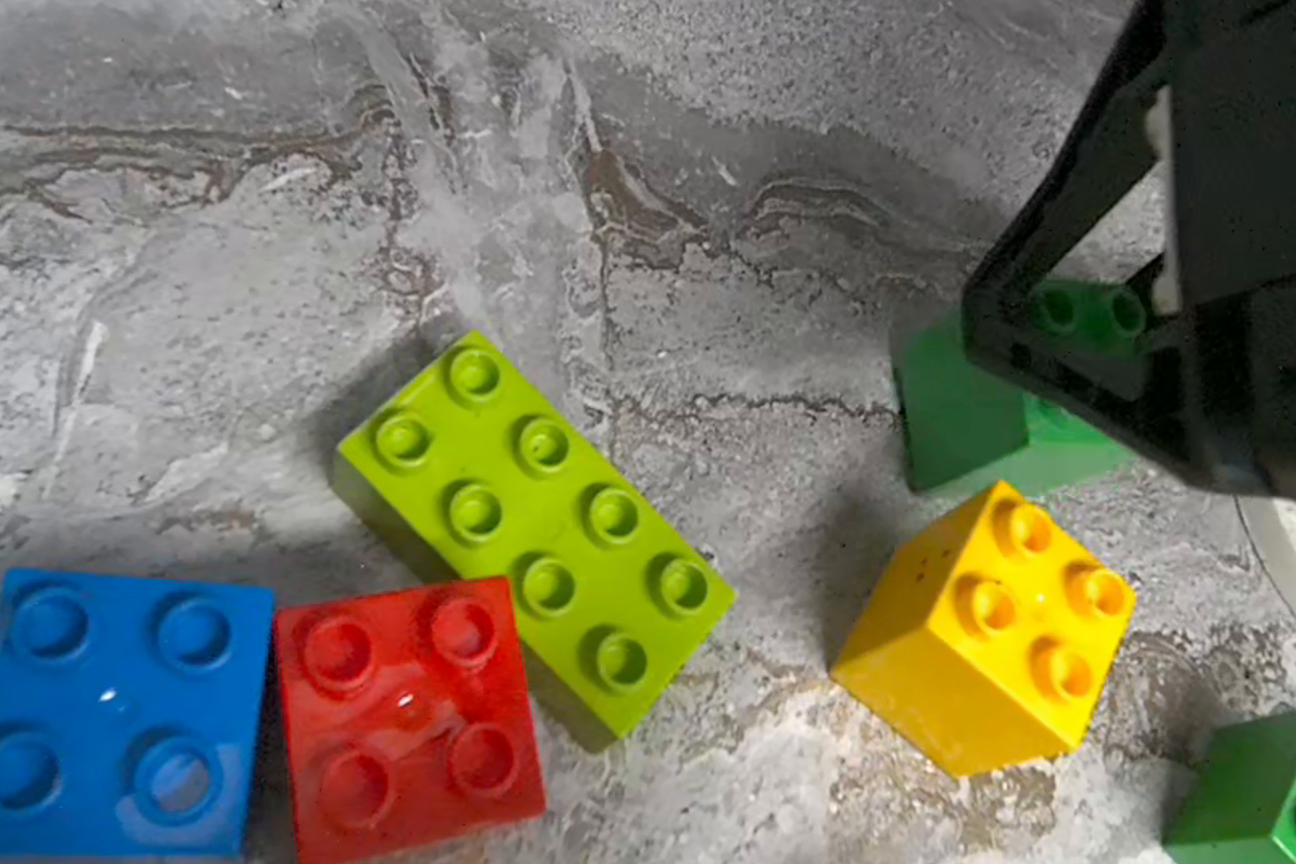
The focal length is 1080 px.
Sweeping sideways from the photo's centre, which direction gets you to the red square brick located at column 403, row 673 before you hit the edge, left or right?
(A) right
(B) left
B

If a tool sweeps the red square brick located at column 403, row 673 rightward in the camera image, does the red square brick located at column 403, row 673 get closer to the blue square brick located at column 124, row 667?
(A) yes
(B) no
B

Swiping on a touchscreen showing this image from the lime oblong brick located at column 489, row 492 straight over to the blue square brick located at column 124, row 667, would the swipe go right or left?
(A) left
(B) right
A

